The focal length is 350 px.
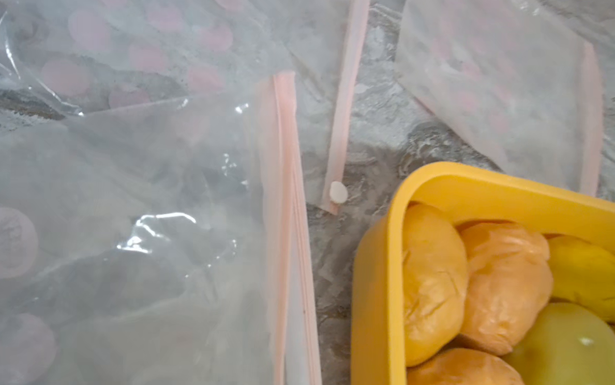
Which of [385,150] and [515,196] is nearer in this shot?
[515,196]

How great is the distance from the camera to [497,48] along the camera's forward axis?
0.395 m

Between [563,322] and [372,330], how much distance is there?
0.134 meters

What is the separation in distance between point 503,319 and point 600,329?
0.234 feet

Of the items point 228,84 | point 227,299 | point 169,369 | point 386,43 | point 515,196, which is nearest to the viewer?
point 169,369

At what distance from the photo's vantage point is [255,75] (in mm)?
268

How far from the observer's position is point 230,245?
0.693 ft

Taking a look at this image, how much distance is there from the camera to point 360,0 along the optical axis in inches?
13.60

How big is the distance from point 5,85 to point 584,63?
55.8 cm

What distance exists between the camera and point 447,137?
0.320 metres

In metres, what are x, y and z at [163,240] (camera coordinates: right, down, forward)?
(-0.085, 0.027, 0.197)

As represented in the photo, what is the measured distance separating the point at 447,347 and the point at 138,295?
0.185 meters

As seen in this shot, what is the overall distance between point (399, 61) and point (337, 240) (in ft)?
0.576

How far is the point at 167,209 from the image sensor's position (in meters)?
0.206

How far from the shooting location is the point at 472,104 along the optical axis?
13.67 inches

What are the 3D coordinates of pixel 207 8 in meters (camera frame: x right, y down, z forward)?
(-0.077, -0.129, 0.276)

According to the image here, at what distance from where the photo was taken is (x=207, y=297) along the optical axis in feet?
0.637

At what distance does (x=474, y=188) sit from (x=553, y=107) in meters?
0.256

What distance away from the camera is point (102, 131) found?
0.686ft

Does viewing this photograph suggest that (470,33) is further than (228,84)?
Yes

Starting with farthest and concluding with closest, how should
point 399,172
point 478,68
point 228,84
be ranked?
point 478,68 > point 399,172 > point 228,84

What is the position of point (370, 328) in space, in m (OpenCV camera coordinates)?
(0.032, 0.066, 0.175)

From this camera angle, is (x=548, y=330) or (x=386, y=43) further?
(x=386, y=43)
